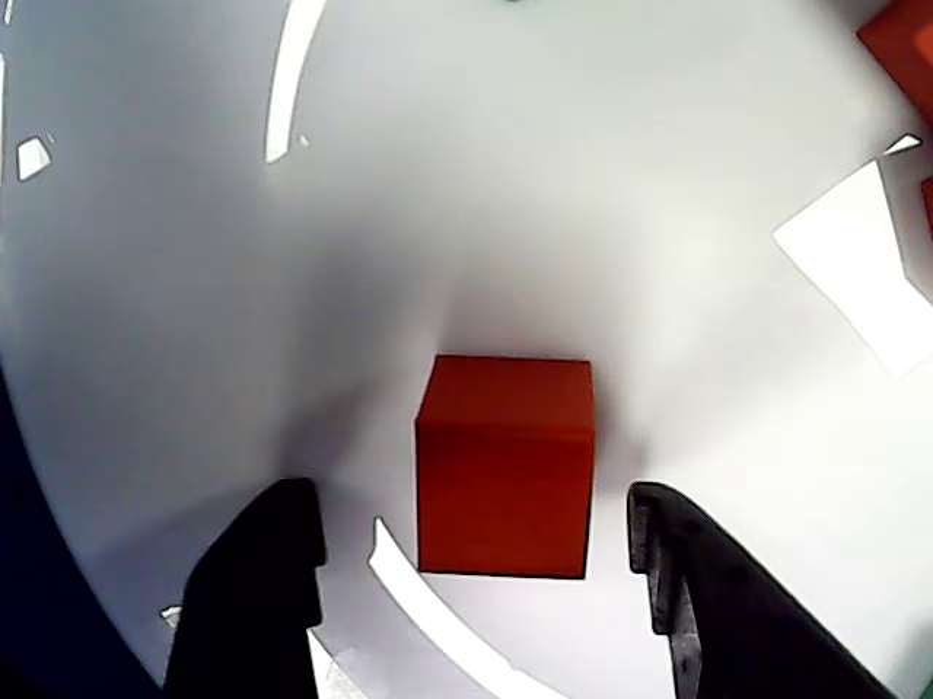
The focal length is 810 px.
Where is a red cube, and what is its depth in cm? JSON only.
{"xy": [508, 465], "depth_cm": 8.9}
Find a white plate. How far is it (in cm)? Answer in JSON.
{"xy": [510, 219], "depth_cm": 9.7}
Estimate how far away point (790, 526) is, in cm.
11.0
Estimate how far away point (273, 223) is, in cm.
9.7
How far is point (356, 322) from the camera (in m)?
0.101
